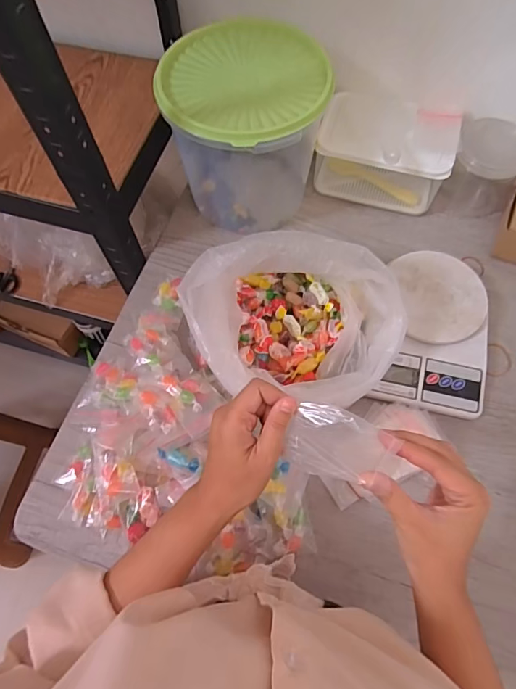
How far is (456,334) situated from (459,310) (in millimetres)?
34

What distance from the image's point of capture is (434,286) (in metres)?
0.560

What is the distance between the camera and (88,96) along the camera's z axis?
650 mm

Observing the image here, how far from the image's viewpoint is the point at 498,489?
487 mm

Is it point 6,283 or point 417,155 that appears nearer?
point 417,155

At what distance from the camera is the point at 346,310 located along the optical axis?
1.708 feet

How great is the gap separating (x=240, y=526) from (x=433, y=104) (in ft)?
2.033

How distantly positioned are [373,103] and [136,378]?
0.503 metres

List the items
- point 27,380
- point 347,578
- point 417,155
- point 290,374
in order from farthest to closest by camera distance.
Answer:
1. point 27,380
2. point 417,155
3. point 290,374
4. point 347,578

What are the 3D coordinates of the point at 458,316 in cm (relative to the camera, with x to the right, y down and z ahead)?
(25.3, -3.5, 53.9)

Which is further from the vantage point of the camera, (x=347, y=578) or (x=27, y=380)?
(x=27, y=380)

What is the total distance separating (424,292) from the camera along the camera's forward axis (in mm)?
556

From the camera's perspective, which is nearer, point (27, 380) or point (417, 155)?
point (417, 155)

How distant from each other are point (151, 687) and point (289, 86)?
0.559 metres

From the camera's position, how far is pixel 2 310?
125.1 centimetres

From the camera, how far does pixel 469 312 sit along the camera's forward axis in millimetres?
542

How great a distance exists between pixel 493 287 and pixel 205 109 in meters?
0.445

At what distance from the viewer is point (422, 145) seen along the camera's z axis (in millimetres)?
588

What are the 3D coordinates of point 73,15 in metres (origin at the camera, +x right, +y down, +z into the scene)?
(-0.289, -0.515, 0.670)

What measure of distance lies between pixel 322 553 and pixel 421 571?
7.77 inches

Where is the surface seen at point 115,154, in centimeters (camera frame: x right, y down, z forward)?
(-19.3, -25.7, 58.0)

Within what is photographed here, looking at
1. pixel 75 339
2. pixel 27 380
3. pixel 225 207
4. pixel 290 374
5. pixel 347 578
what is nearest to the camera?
pixel 347 578

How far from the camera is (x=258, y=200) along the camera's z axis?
2.178 feet
